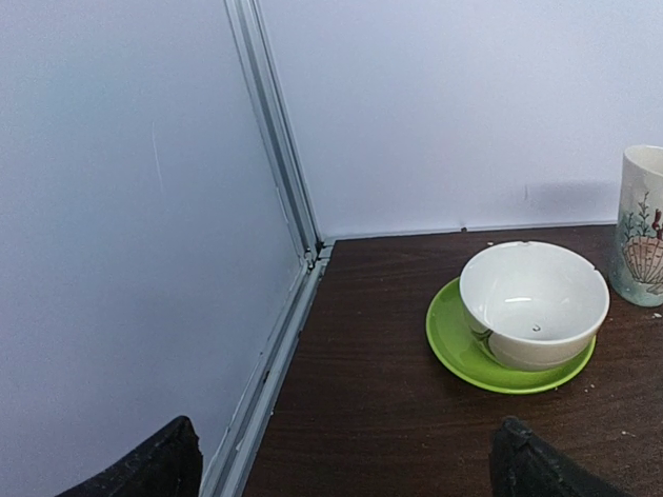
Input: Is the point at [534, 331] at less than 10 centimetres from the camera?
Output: no
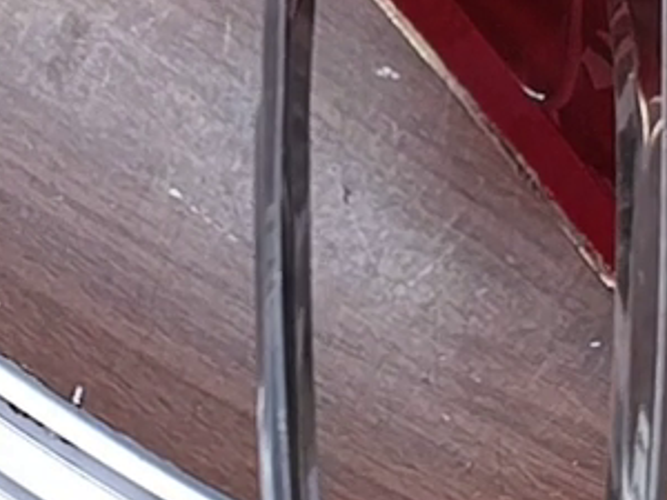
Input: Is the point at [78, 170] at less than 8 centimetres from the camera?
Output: no
